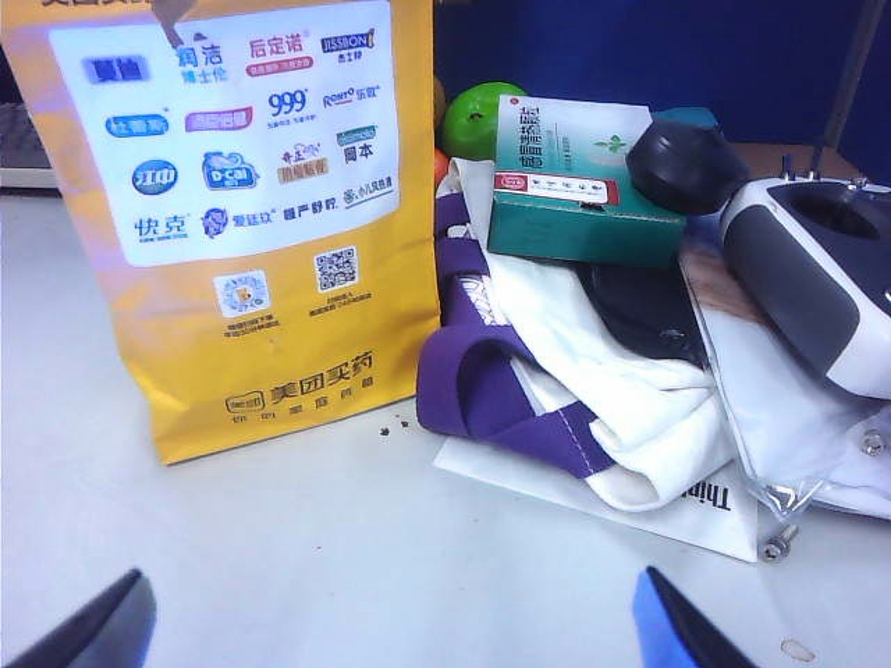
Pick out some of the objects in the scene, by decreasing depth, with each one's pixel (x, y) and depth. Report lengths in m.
keyboard: [24, 162], 0.589 m
green fruit: [469, 123], 0.495 m
green medicine box: [564, 189], 0.360 m
black computer mouse: [684, 169], 0.342 m
white and purple cloth: [521, 359], 0.309 m
white and black device: [813, 252], 0.304 m
white paper card: [717, 514], 0.291 m
clear plastic bag: [792, 429], 0.288 m
metal screw: [777, 547], 0.275 m
yellow paper bag: [247, 188], 0.245 m

